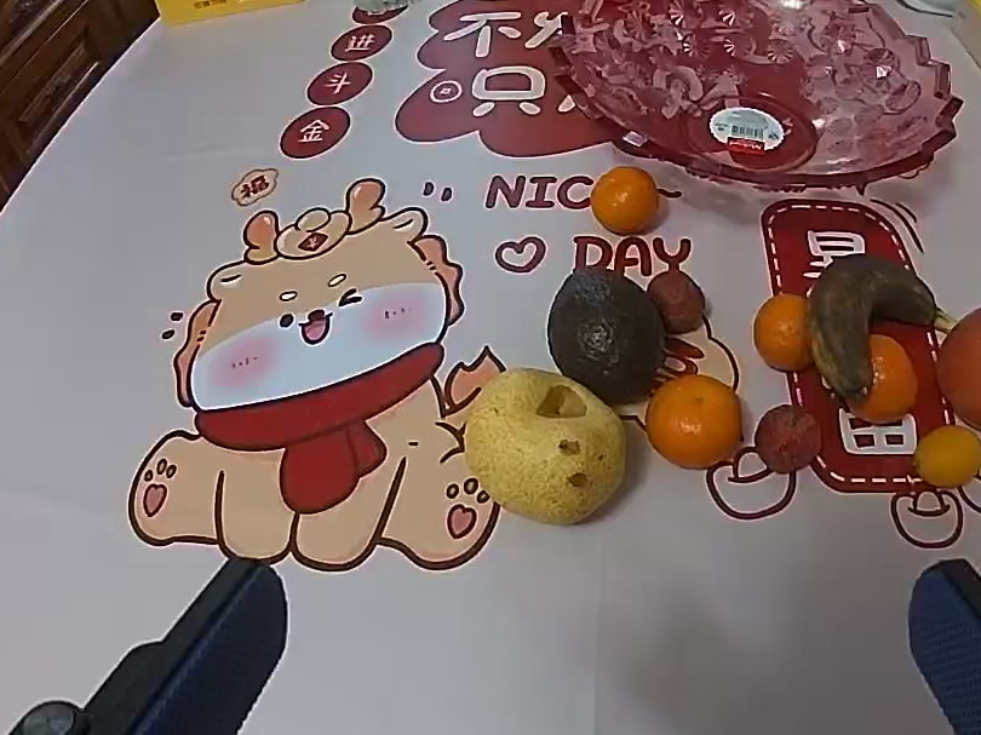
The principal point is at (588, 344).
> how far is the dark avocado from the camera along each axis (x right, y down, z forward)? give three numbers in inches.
[0.3, -0.4, 13.7]
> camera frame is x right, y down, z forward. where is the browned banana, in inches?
[5.0, -0.7, 13.3]
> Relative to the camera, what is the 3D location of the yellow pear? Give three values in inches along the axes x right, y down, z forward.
[-0.7, 1.5, 11.9]
